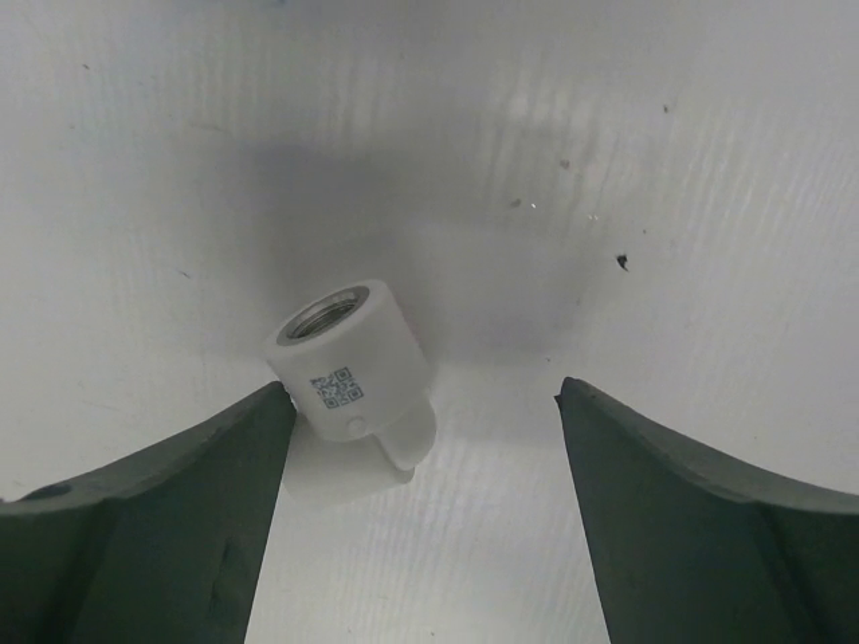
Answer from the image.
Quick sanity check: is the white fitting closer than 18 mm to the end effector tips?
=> No.
